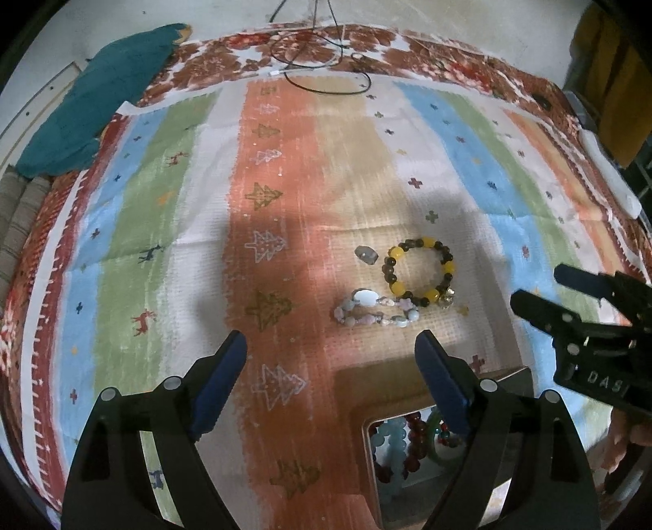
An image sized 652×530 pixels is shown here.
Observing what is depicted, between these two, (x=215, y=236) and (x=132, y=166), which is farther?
(x=132, y=166)

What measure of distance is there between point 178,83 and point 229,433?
71.9 cm

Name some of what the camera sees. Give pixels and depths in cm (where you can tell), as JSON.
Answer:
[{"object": "box", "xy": [368, 449]}, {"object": "pale bead bracelet", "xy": [373, 312]}, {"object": "striped cloth", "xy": [171, 171], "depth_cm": 28.5}]

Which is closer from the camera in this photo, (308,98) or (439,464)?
(439,464)

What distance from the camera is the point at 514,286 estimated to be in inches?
9.44

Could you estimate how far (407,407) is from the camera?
148mm

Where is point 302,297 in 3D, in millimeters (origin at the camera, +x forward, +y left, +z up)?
(224, 25, -25)

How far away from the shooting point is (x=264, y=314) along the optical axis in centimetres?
21.2

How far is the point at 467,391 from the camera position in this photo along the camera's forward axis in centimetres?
6.8

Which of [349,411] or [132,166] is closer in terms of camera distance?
[349,411]

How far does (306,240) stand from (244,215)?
0.07 meters

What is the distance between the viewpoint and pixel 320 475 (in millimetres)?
152

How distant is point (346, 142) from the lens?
1.058 ft

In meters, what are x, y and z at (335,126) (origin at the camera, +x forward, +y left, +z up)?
(0.338, -0.008, 0.218)

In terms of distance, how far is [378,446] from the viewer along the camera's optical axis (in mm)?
166

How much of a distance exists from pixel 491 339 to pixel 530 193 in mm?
296

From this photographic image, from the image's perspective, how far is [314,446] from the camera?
165mm

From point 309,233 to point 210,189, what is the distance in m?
0.14
